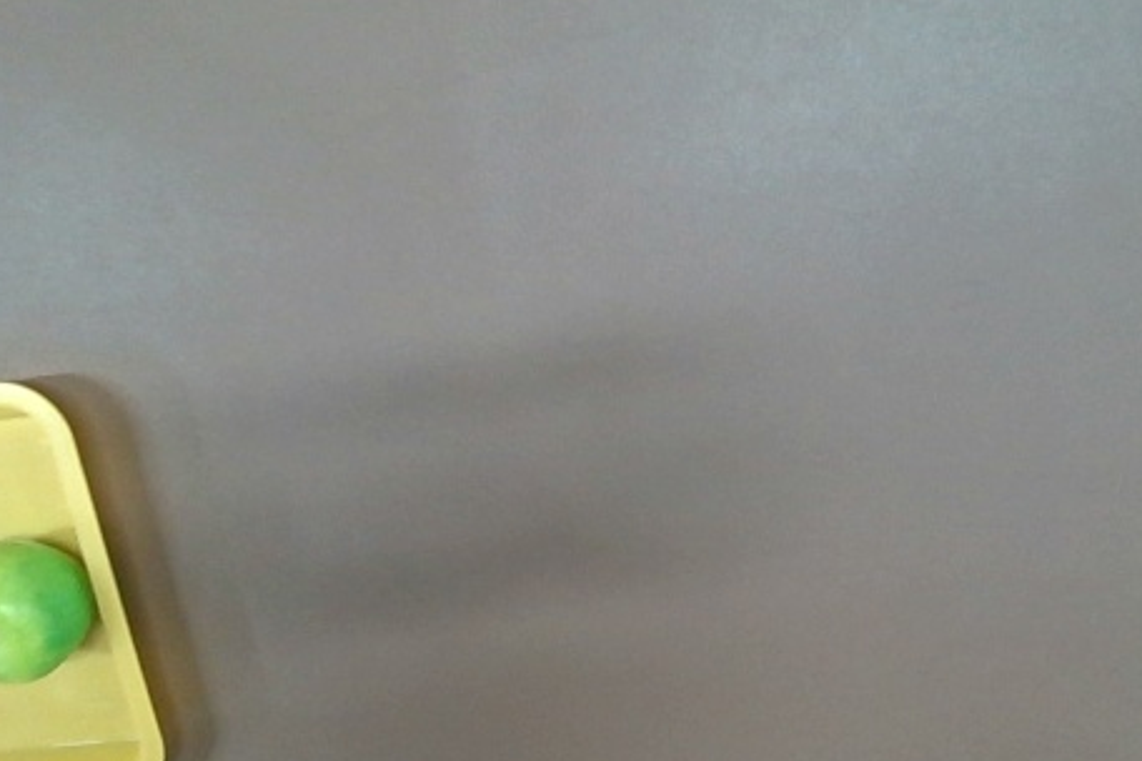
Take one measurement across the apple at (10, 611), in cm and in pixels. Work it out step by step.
Actual span ≈ 7.9 cm
Opposite edges: (10, 541), (10, 682)
Span in pixels = 682 − 541 = 141 px
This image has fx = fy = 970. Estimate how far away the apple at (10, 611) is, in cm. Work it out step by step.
Distance from the camera = focal length × actual span ÷ span in pixels = 970 × 7.9 ÷ 141 = 54.3 cm
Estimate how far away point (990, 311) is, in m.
0.511
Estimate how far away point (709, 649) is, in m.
0.578
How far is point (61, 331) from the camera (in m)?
0.551
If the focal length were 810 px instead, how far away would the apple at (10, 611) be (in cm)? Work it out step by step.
Distance from the camera = focal length × actual span ÷ span in pixels = 810 × 7.9 ÷ 141 = 45.4 cm
